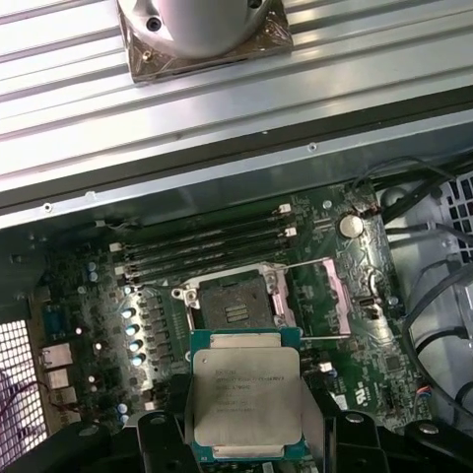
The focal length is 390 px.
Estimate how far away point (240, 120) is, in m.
0.368
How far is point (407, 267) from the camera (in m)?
0.351
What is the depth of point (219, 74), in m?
0.378
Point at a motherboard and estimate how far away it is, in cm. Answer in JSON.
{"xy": [301, 260], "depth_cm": 34.1}
